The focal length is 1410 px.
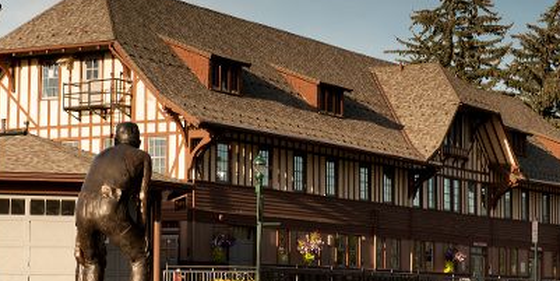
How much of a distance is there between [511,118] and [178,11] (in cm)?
2495

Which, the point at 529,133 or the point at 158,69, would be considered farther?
the point at 529,133

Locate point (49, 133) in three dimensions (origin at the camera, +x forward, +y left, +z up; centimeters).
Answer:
(4995, 812, 24)

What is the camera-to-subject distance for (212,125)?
4596 centimetres

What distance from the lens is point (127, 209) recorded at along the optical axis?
18136 mm

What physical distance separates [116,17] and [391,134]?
14.5 m

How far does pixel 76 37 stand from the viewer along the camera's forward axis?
4832 cm

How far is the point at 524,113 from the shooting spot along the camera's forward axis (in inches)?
3077

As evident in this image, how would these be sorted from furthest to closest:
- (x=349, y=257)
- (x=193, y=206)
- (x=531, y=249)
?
(x=531, y=249) > (x=349, y=257) > (x=193, y=206)

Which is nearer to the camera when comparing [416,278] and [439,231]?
[416,278]

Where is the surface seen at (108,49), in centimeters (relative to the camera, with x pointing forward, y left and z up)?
(4785, 580, 306)

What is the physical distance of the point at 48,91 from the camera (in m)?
49.9

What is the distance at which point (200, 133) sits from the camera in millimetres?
46028

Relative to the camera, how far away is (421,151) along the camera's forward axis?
5859 cm

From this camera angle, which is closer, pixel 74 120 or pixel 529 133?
pixel 74 120

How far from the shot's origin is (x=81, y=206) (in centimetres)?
1829

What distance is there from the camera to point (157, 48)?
49.5m

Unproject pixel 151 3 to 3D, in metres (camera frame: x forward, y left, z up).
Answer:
(53.02, 4.80, 5.12)

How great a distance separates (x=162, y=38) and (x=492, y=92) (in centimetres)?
3073

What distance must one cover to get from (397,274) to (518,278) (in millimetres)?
14112

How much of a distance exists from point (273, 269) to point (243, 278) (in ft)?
3.92

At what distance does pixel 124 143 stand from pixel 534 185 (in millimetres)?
52336

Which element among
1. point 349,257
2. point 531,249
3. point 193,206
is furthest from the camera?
point 531,249
